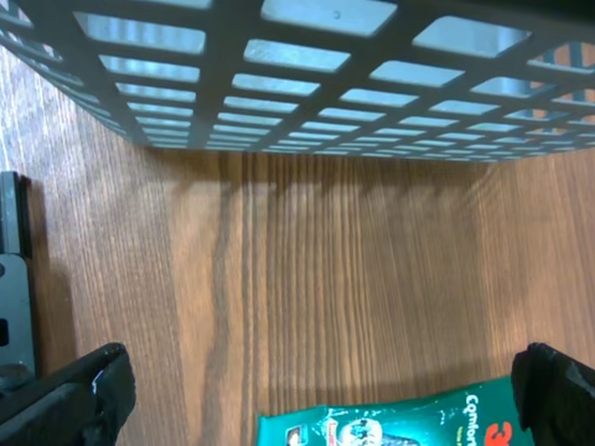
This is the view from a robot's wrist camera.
Do we move right or left to line up with the green packet at column 466, row 416?
Answer:
Right for the green packet at column 466, row 416.
Is the gripper going to be short of the green packet at column 466, row 416 even after moving 13 inches in the direction it points? Reply YES or NO.
Answer:
NO
For the tool to point directly at the green packet at column 466, row 416, does it move up or down in the camera picture?
Answer:
Go down to aim at the green packet at column 466, row 416.
